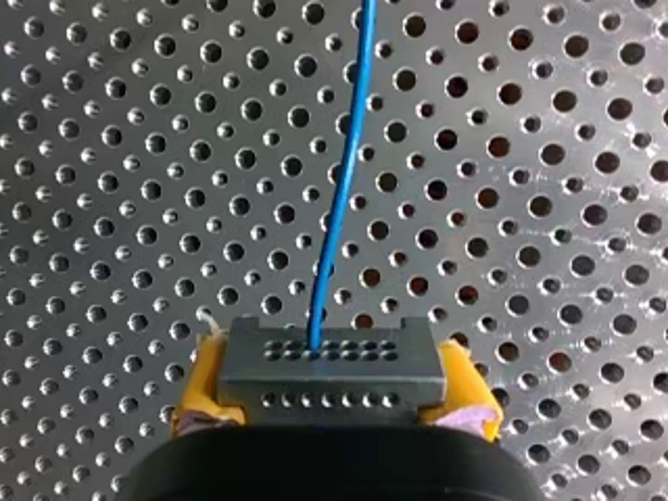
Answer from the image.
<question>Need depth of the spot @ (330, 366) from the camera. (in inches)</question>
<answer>In camera coordinates, the spot @ (330, 366) has a depth of 5 inches.</answer>
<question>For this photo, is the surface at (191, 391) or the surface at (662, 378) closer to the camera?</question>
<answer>Between the surface at (662, 378) and the surface at (191, 391), the nearer to the camera turns out to be the surface at (191, 391).</answer>
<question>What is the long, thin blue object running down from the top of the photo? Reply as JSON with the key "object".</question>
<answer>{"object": "cable"}</answer>
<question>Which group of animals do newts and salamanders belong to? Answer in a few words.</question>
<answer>Amphibians</answer>
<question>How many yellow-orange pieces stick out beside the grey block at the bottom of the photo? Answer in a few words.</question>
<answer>Two, one on each side</answer>
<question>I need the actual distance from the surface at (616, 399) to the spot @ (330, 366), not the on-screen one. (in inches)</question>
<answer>A string stretched from the surface at (616, 399) to the spot @ (330, 366) would measure 7 inches.</answer>
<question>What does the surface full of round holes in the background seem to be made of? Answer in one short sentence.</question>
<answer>It seems to be made of shiny grey metal.</answer>
